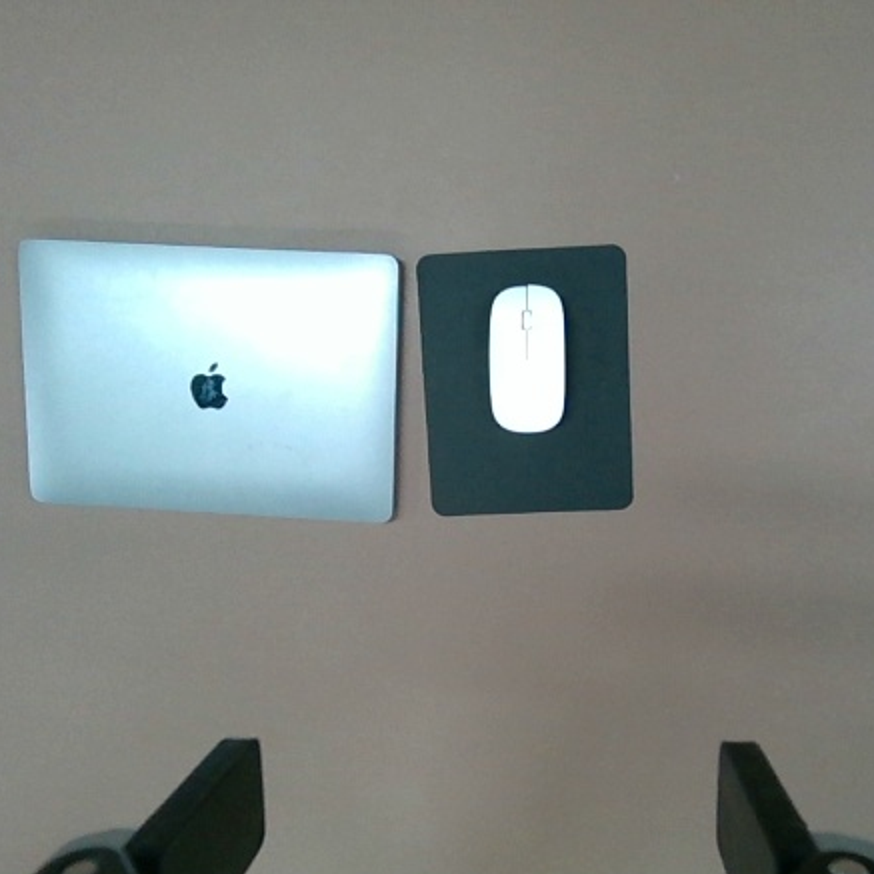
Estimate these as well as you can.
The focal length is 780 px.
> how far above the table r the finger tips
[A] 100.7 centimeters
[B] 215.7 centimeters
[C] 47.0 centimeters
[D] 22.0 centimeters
[C] 47.0 centimeters
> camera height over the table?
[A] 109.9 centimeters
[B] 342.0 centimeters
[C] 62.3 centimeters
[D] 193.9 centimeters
[C] 62.3 centimeters
